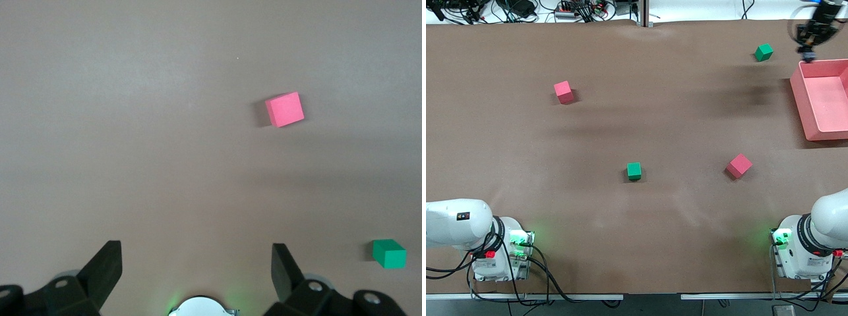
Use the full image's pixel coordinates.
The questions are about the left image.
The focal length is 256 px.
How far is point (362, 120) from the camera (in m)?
0.593
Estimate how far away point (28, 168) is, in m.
0.645
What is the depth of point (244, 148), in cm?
61.6
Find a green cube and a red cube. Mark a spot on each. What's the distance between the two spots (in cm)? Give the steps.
Green cube: pixel (389, 253), depth ≈ 61.2 cm
Red cube: pixel (285, 108), depth ≈ 53.7 cm
Gap across the image ≈ 43.2 cm
Depth gap = 61.2 - 53.7 = 7.5 cm
Straight-line distance = √(gap across the image² + depth gap²) = √(43.2² + 7.5²) = 43.8 cm
